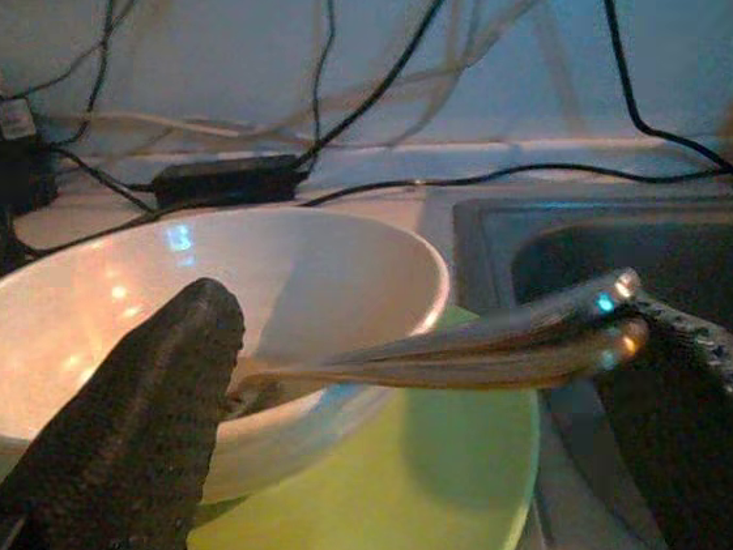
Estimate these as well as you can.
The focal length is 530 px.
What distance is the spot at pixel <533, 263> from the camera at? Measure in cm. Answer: 39.1cm
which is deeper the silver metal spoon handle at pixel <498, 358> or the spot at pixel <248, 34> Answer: the spot at pixel <248, 34>
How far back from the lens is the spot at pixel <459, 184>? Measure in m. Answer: 0.493m
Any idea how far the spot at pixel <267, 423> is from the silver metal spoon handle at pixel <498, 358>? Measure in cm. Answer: 5.3cm
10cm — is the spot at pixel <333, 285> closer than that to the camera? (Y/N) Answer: N
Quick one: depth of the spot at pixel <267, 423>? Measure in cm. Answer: 11.0cm
